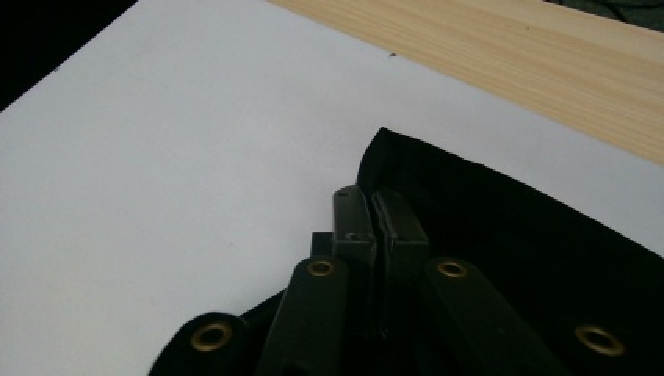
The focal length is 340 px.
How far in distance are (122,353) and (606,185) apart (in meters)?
0.205

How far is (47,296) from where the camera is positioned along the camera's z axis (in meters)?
0.159

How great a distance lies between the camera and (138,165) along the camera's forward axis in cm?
18.4

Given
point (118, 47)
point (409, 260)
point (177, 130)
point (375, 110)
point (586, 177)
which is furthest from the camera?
point (118, 47)

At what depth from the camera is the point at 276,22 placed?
21.3 cm

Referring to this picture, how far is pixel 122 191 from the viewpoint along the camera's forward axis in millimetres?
178

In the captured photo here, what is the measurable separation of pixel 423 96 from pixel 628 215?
9.4cm

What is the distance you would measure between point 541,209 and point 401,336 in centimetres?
6.9

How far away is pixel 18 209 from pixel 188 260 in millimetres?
117

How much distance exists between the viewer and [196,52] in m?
0.216

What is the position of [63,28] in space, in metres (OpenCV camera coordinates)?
(-0.212, -0.125, 0.267)

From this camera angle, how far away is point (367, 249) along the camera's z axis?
0.078 meters

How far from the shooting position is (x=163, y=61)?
0.219 metres

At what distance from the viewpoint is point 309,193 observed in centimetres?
15.5

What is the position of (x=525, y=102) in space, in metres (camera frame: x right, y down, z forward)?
(0.102, -0.045, 0.179)

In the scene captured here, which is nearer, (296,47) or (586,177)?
(586,177)

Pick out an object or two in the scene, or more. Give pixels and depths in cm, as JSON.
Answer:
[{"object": "garment", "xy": [501, 235], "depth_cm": 11.1}, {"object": "white table", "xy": [157, 157], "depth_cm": 18.4}]

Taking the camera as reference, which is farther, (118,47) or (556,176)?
(118,47)
